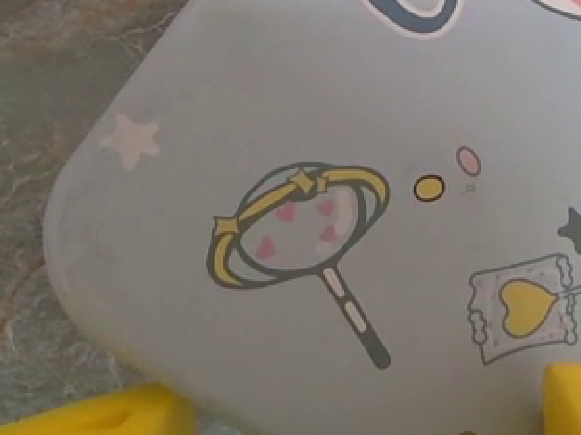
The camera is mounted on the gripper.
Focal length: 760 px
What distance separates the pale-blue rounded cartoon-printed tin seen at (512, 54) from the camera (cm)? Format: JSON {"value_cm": 9.1}
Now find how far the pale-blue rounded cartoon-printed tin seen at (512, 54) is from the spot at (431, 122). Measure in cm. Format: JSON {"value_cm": 1.4}
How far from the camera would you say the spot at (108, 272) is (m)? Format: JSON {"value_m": 0.083}
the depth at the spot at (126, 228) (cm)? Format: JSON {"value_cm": 8.3}
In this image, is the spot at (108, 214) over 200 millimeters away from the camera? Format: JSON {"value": false}
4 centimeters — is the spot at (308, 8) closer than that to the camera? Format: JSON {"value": false}
